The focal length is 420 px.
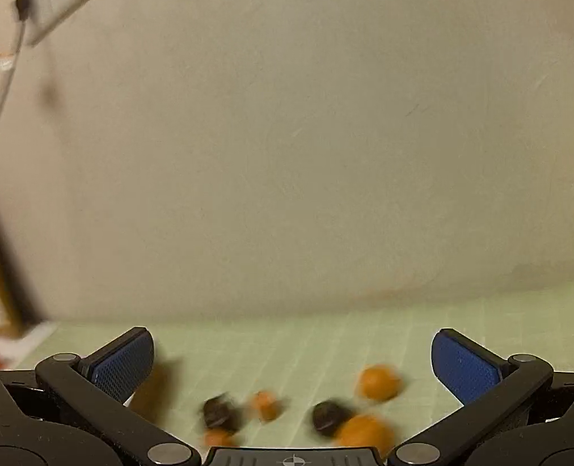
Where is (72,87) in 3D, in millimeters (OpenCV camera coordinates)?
(-311, -210, 534)

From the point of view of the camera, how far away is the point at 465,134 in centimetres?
37.4

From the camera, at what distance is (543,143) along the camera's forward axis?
0.344 m

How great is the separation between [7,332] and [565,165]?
1035mm

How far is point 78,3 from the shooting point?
1.541 feet

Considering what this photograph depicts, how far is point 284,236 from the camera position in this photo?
19.78 inches

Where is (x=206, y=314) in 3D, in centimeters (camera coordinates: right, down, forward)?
(-11.9, 12.0, 61.0)

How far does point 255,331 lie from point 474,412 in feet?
1.466

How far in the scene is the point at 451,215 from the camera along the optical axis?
41.3cm

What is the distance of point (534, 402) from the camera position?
7.2cm

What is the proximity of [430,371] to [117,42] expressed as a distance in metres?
0.518

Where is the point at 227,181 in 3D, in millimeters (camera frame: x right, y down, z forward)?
(-71, -61, 502)

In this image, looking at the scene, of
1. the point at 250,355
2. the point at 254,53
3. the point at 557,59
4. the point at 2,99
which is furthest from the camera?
the point at 2,99

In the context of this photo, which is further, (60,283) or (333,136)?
(60,283)

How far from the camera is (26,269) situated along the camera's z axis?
30.88 inches

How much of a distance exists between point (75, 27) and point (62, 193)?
27.4cm

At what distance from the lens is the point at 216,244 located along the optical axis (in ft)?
1.798

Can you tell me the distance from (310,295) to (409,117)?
24.7 centimetres

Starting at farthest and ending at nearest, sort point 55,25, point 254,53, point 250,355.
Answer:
point 55,25 > point 250,355 > point 254,53

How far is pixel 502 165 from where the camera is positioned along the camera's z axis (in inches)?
14.61

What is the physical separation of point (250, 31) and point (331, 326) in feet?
1.082

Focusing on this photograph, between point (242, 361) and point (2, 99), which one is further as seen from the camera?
point (2, 99)

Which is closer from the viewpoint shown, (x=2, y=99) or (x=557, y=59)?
(x=557, y=59)
